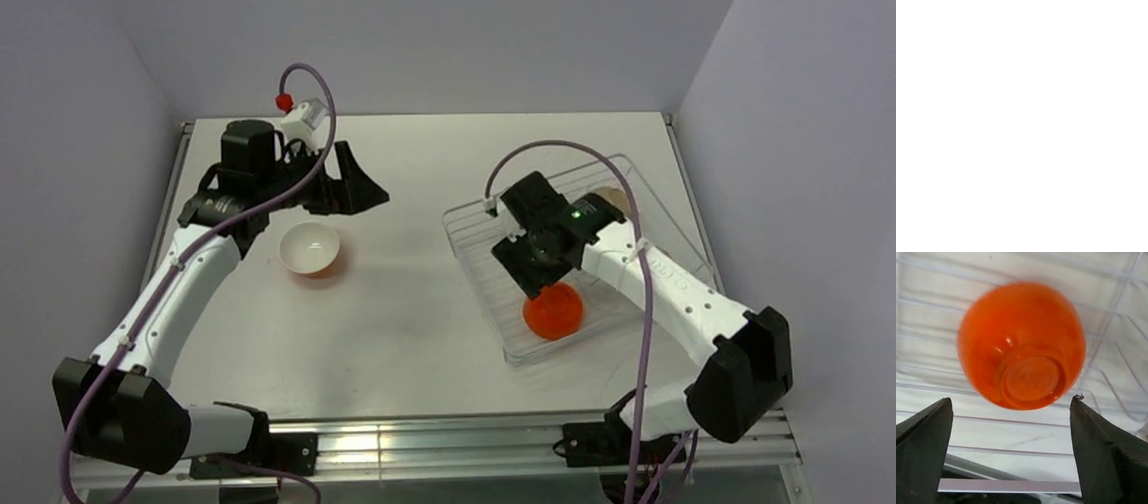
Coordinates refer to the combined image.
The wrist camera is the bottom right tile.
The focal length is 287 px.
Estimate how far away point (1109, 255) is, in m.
0.25
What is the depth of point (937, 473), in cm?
12.5
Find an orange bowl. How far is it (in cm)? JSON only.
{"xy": [1022, 346], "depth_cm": 19.7}
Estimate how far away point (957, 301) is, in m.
0.25
